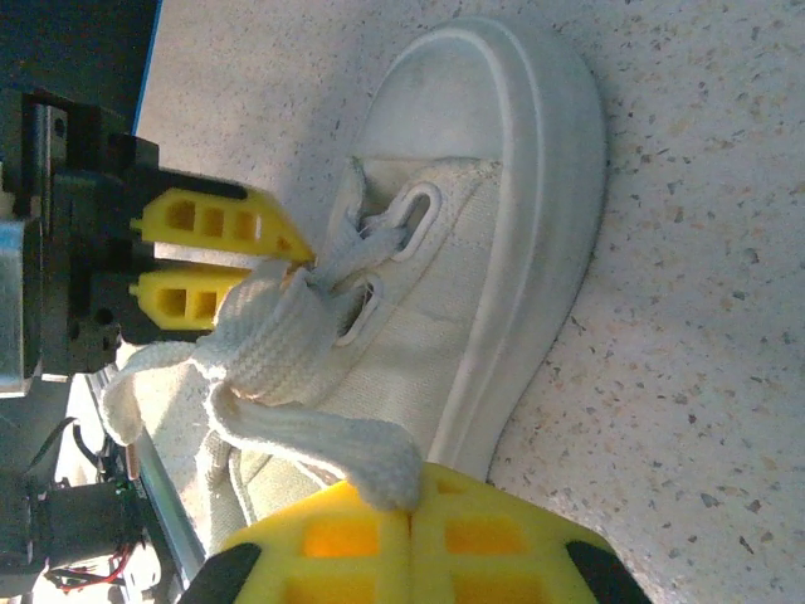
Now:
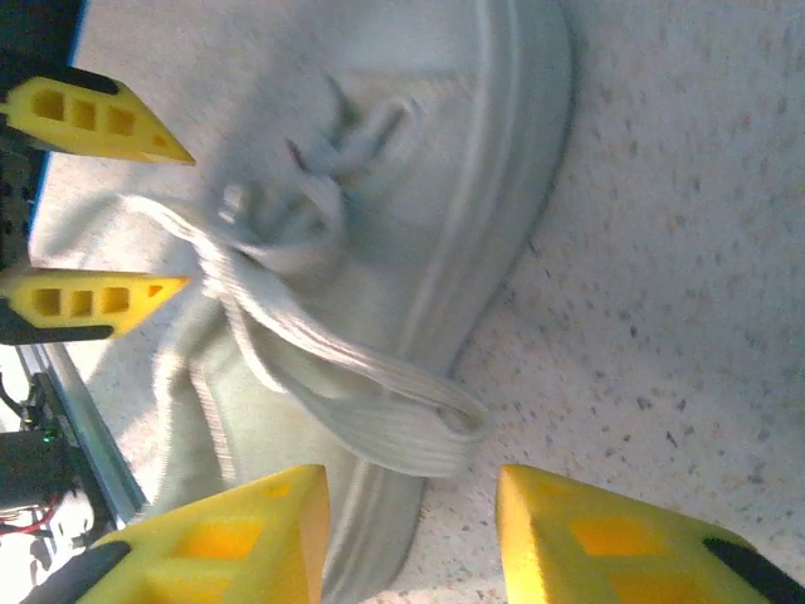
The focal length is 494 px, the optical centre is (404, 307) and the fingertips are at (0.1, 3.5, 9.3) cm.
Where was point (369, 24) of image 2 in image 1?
[390, 106]
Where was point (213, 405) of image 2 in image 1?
[247, 502]
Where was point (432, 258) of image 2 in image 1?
[464, 350]
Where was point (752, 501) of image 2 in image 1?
out of view
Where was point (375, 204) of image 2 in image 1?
[402, 294]
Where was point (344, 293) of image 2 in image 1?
[374, 389]
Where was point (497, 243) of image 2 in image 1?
[534, 323]
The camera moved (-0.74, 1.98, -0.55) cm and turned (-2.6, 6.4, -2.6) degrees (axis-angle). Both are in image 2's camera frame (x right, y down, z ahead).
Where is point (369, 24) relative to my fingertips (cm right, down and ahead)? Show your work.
Same point in image 1: (390, 106)
Lens distortion: small
Without the rotation = (390, 106) rotated by (2.6, -6.4, 2.6) degrees = (344, 76)
Disparity in y = 76 − 24 = 52 px
Pixels from centre = 76 − 307 = -231 px
Depth = (focal length × move down − pixels from centre × move ahead) ÷ disparity = (494 × 1.98 − (-231) × (-0.55)) ÷ 52 = (978.12 − 127.05) ÷ 52 = 851.07 ÷ 52 = 16.4 cm
Right of the camera = (x − centre x) × depth ÷ focal length = (369 − 404) × 16.4 ÷ 494 = -1.2 cm
Down from the camera = (y − centre y) × depth ÷ focal length = (24 − 307) × 16.4 ÷ 494 = -9.4 cm
From the fingertips = (right, down, depth) − fingertips = (-1.2, -9.4, 16.4) − (0.1, 3.5, 9.3) = (-1.3, -12.9, 7.1) cm
Between the fingers? no
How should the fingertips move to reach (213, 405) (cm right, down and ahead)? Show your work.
Same point in image 1: (247, 502)
Lens distortion: small
Without the rotation = (247, 502) rotated by (2.6, -6.4, 2.6) degrees = (178, 476)
Disparity in y = 476 − 405 = 71 px
Pixels from centre = 476 − 307 = 169 px
Depth = (focal length × move down − pixels from centre × move ahead) ÷ disparity = (494 × 1.98 − 169 × (-0.55)) ÷ 71 = (978.12 − (-92.95)) ÷ 71 = 1071.07 ÷ 71 = 15.1 cm
Right of the camera = (x − centre x) × depth ÷ focal length = (213 − 404) × 15.1 ÷ 494 = -5.8 cm
Down from the camera = (y − centre y) × depth ÷ focal length = (405 − 307) × 15.1 ÷ 494 = 3.0 cm
From the fingertips = (right, down, depth) − fingertips = (-5.8, 3.0, 15.1) − (0.1, 3.5, 9.3) = (-5.9, -0.5, 5.8) cm
Between the fingers? no
